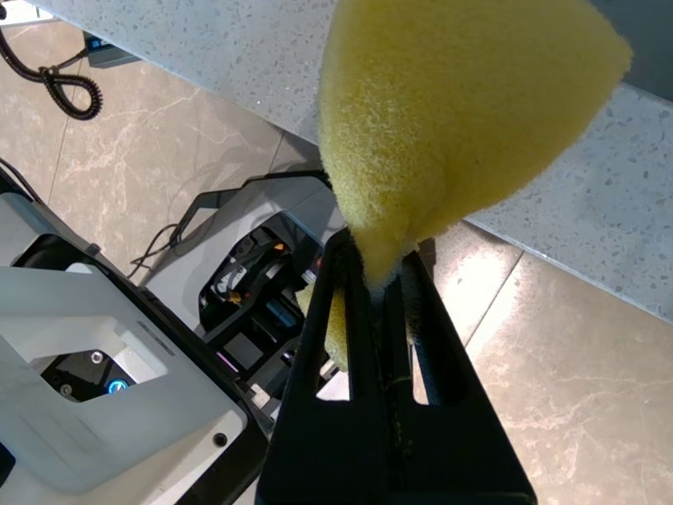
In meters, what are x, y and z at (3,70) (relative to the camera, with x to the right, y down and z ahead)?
(-1.037, -0.565, 1.571)

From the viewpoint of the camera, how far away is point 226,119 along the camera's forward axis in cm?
137.7

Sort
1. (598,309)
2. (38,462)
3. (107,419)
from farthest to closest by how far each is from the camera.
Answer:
1. (598,309)
2. (107,419)
3. (38,462)

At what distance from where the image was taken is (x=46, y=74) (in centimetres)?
151.9

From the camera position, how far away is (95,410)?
0.262 meters

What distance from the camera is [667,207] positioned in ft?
0.923

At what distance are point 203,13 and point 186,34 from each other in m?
0.019

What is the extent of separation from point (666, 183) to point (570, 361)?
1079mm

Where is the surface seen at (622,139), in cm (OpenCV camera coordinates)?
(15.3, -6.0, 28.2)

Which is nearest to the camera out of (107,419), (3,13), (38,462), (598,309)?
(38,462)

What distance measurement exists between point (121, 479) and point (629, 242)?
0.295m

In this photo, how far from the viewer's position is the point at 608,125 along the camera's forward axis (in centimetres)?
28.2

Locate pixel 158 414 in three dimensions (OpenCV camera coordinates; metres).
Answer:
(-0.112, 0.102, 0.315)

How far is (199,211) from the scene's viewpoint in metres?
1.198

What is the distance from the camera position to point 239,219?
1.141m

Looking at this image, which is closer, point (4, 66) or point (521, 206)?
point (521, 206)

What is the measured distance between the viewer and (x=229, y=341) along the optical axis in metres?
1.090

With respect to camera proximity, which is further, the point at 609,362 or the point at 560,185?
the point at 609,362

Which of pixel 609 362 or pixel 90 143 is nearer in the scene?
pixel 609 362

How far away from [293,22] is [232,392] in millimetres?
304

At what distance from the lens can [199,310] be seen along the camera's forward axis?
47.27 inches

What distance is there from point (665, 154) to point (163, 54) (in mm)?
325

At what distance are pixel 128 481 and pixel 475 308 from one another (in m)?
1.125
